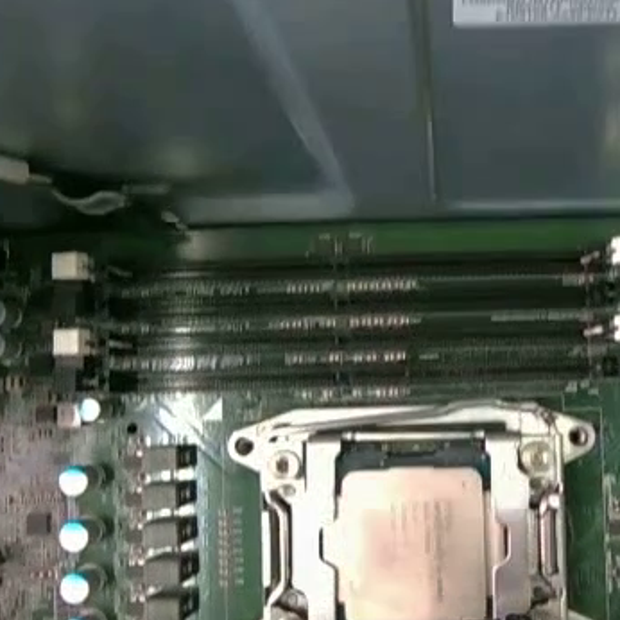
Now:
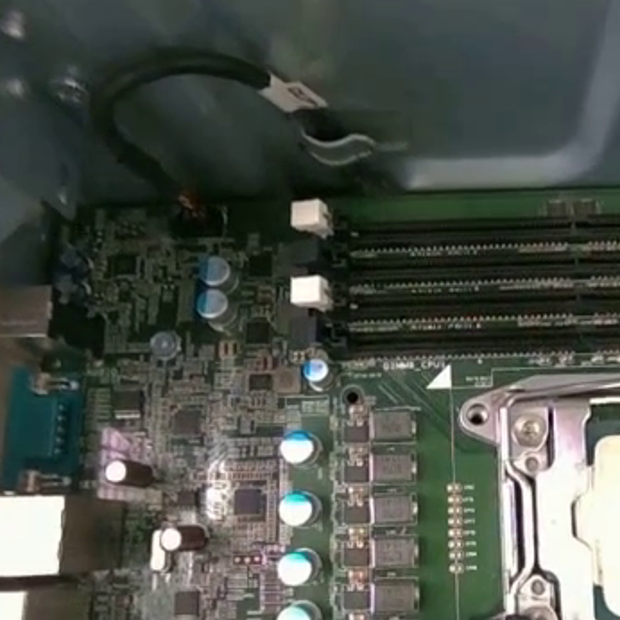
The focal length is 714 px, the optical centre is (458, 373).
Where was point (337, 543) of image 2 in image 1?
[120, 560]
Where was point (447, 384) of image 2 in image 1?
[218, 416]
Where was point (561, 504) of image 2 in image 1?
[311, 531]
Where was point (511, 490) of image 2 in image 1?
[270, 517]
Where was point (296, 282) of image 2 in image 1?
[57, 334]
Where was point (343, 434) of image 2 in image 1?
[123, 463]
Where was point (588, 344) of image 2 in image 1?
[349, 379]
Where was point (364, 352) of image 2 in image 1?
[142, 386]
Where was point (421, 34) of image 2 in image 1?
[116, 132]
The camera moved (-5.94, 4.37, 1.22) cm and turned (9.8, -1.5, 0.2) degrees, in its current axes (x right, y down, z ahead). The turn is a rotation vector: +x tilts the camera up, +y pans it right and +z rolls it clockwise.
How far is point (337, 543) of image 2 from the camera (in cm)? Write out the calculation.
Same point in image 1: (120, 560)
Lens distortion: small
Without the rotation = (120, 560) rotated by (-9.8, 1.5, -0.2) degrees = (123, 696)
Shift in x = 123 - 337 = -214 px
Pixels from centre = 123 - 458 = -335 px
Depth = (focal length · move right - pixels from centre · move ahead) / shift = (714 · (-5.94) - (-335) · 1.22) / (-214) = (-4241.16 - (-408.7)) / (-214) = -3832.46 / (-214) = 17.9 cm
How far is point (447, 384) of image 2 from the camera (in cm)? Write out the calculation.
Same point in image 1: (218, 416)
Lens distortion: small
Without the rotation = (218, 416) rotated by (-9.8, 1.5, -0.2) degrees = (233, 541)
Shift in x = 233 - 447 = -214 px
Pixels from centre = 233 - 458 = -225 px
Depth = (focal length · move right - pixels from centre · move ahead) / shift = (714 · (-5.94) - (-225) · 1.22) / (-214) = (-4241.16 - (-274.5)) / (-214) = -3966.66 / (-214) = 18.5 cm
